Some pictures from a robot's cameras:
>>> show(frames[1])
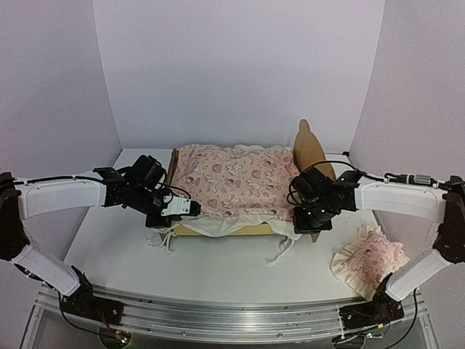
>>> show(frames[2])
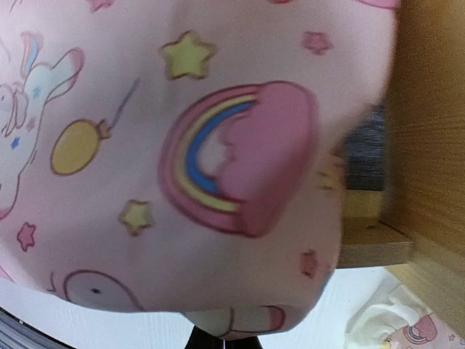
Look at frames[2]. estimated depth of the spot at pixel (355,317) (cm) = 17.8
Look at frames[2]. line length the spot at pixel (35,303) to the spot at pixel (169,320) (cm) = 18.6
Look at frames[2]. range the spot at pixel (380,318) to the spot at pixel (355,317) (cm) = 2.4
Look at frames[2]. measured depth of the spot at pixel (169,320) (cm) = 19.5
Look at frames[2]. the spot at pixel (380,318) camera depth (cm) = 16.5
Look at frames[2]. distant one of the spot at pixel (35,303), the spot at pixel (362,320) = spot at pixel (35,303)
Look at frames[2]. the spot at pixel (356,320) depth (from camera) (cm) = 17.5
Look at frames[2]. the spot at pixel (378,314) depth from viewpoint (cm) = 16.6
